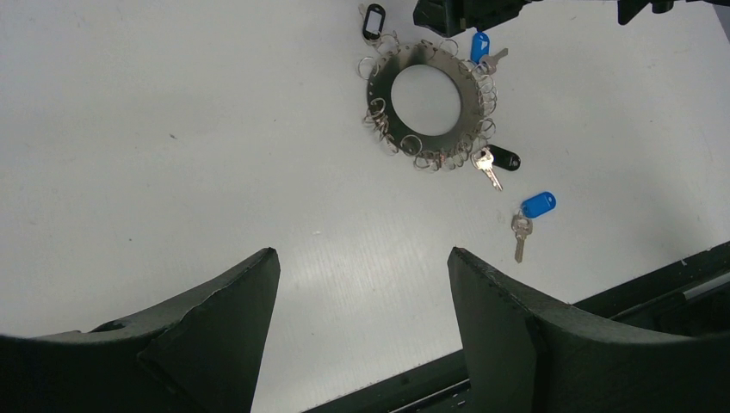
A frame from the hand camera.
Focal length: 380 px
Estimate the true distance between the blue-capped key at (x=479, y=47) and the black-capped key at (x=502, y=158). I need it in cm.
It's about 14.2 centimeters.
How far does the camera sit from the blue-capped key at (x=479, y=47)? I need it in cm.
I'd say 45.1 centimeters.
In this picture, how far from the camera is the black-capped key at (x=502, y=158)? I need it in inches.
16.7 inches.
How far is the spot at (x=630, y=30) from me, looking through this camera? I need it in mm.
Approximately 514 millimeters.
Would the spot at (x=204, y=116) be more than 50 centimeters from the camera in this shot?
No
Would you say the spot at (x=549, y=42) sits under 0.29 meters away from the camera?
No
